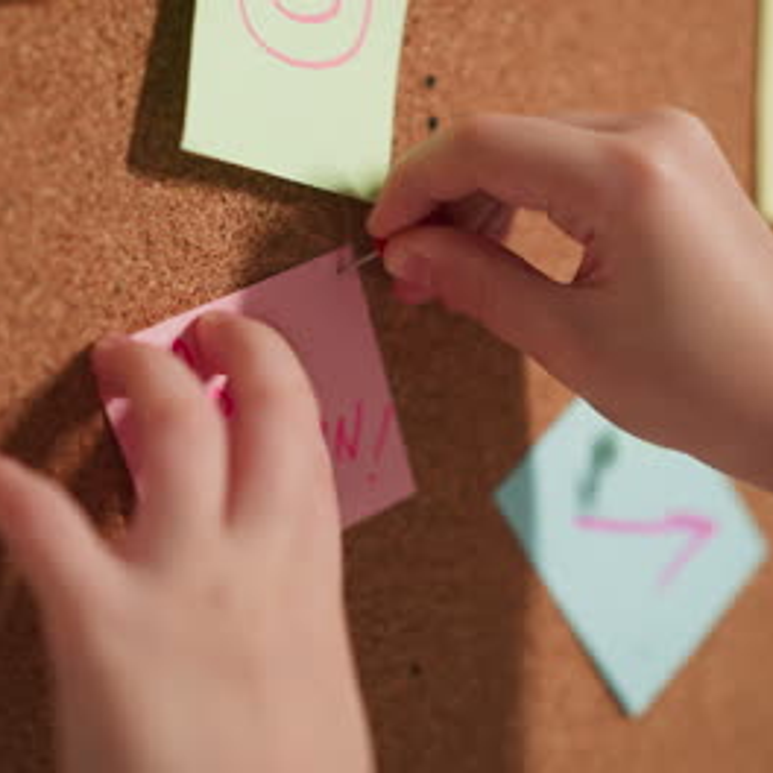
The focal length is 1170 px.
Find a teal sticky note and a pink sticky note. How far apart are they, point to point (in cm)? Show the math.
Teal sticky note: pixel (630, 546), depth ≈ 34.8 cm
Pink sticky note: pixel (329, 367), depth ≈ 28.7 cm
Gap across the image ≈ 10.5 cm
Depth gap = 34.8 - 28.7 = 6.1 cm
Distance = √(gap across the image² + depth gap²) = √(10.5² + 6.1²) = 12.1 cm
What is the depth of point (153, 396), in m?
0.234
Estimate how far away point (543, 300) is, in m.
0.271
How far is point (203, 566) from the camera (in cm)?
21.9
